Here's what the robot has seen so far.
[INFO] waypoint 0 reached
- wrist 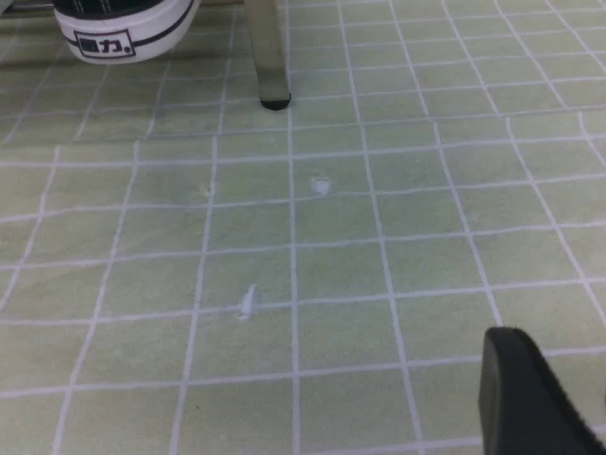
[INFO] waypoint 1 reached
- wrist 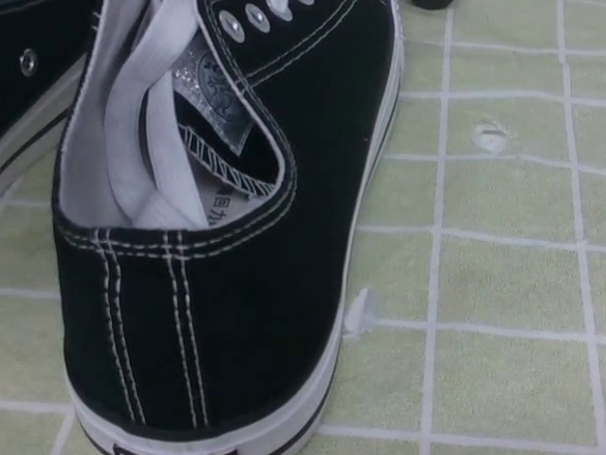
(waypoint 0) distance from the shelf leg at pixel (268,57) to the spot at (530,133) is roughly 0.187 m
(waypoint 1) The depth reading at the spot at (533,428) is 0.260 m.
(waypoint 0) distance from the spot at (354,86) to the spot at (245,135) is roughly 0.100 m
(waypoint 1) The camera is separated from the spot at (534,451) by 0.255 m.
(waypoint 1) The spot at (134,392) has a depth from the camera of 0.217 m.
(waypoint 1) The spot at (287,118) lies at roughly 0.253 m from the camera.
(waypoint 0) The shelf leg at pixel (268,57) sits 0.398 m from the camera.
